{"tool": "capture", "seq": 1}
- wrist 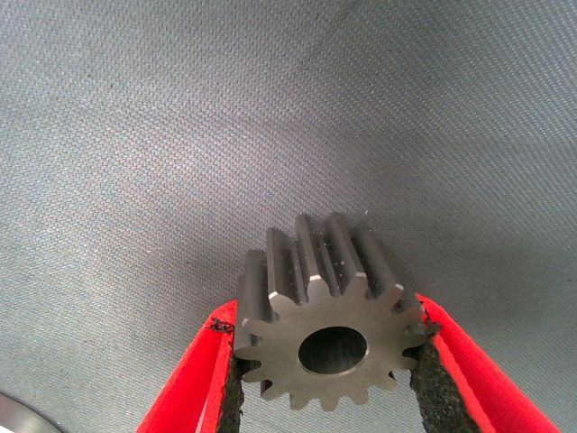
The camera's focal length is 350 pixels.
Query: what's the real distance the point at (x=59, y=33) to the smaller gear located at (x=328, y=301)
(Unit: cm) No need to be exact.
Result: 8
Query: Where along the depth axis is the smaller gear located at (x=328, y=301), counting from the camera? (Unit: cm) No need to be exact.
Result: 7
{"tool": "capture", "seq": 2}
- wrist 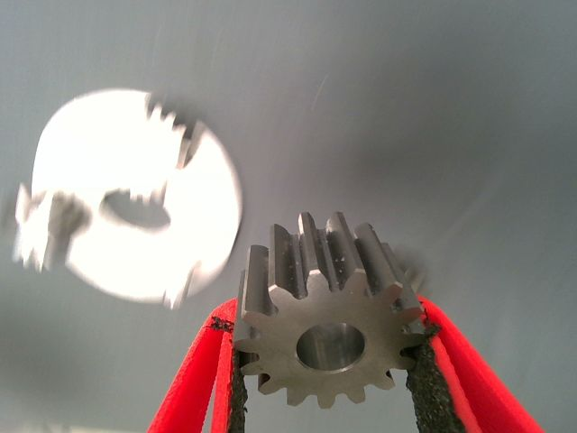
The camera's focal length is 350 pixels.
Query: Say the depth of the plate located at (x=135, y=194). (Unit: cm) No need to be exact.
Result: 22
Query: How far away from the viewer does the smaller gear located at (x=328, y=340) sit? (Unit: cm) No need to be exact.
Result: 8
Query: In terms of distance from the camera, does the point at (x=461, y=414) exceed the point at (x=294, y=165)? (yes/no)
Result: No.
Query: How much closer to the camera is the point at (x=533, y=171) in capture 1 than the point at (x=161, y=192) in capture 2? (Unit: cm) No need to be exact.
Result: 13
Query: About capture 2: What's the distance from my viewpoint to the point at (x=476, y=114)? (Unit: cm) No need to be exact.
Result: 21
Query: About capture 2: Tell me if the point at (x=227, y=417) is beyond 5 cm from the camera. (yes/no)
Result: Yes.
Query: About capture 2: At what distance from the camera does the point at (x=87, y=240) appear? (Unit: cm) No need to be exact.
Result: 24
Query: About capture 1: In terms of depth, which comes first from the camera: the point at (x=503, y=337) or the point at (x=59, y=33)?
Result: point at (x=59, y=33)
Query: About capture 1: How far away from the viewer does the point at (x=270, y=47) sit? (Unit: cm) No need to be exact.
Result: 7
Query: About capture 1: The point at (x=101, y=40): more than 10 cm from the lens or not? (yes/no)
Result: No.
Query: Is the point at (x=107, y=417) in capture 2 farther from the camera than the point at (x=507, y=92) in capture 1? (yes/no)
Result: Yes.
